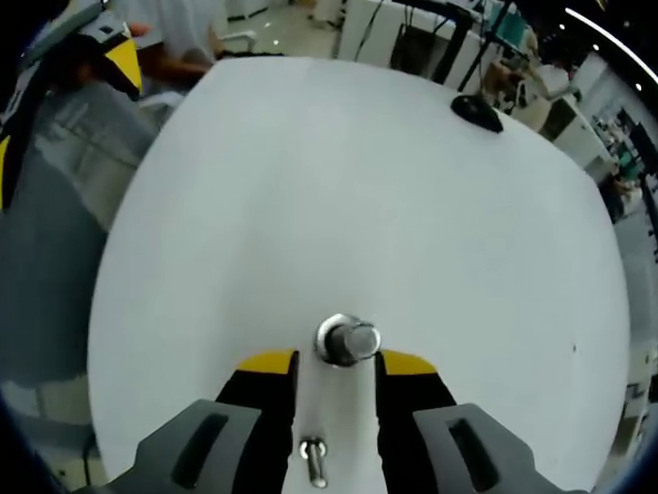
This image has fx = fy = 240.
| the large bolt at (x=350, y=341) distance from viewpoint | 4 inches. |
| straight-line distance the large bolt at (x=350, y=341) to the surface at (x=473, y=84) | 87 inches. |
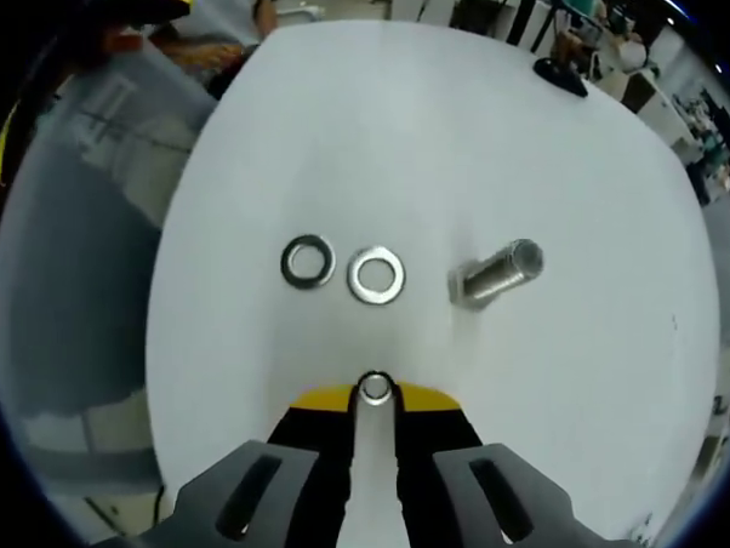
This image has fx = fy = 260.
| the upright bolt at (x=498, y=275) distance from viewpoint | 4 inches. |
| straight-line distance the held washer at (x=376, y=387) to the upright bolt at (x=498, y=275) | 4 inches. |
